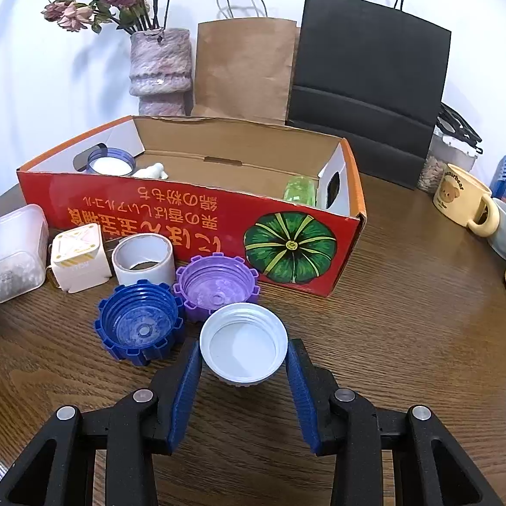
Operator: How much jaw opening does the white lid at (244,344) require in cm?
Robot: 4.0cm
